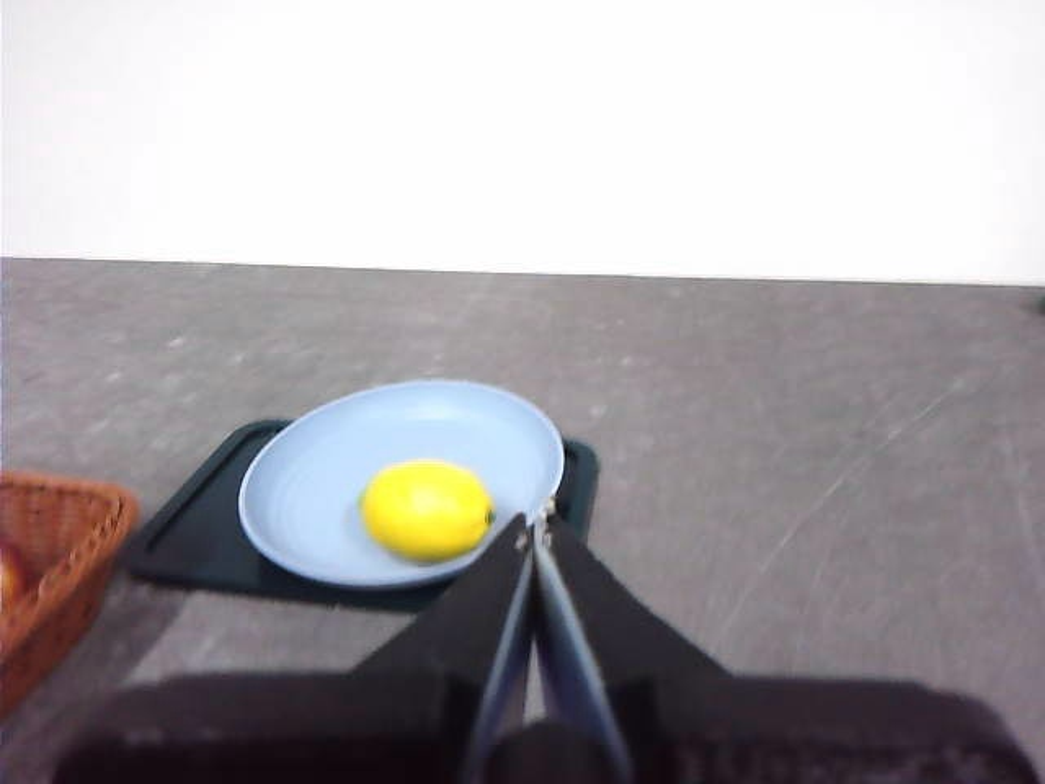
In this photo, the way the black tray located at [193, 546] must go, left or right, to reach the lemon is right.
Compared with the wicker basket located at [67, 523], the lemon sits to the right in the photo.
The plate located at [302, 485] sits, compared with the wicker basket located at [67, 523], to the right in the photo.
